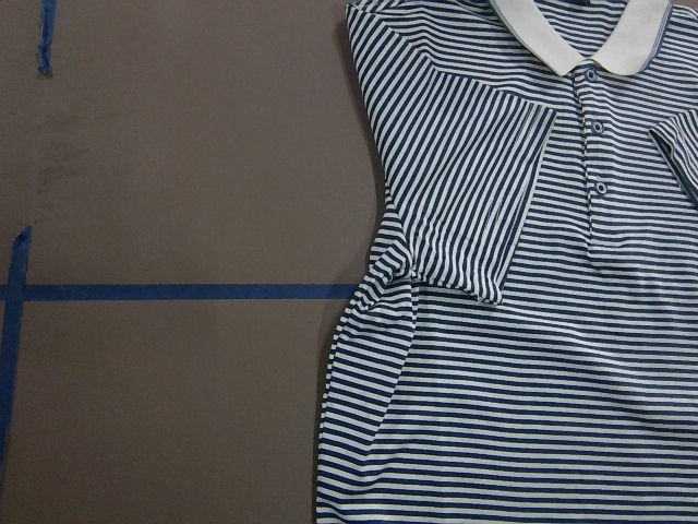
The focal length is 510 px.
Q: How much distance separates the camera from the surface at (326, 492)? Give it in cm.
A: 31.0 centimetres from the camera.
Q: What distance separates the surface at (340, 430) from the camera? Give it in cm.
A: It's 32.0 centimetres away.
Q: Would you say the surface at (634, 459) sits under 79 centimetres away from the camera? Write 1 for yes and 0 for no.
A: 1
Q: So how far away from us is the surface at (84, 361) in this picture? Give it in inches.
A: It's roughly 11.9 inches from the lens.
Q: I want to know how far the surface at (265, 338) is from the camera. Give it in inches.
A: Depth: 12.8 inches.
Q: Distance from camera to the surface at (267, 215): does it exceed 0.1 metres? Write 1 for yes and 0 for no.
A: 1
